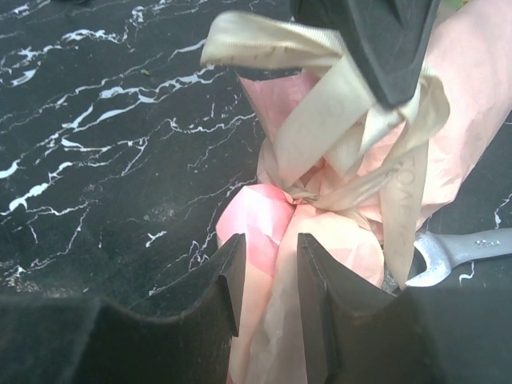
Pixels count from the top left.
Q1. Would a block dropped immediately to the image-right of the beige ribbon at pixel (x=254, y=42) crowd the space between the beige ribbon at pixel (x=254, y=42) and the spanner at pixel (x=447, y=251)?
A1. yes

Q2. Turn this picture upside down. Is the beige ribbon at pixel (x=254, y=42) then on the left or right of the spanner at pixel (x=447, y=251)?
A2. right

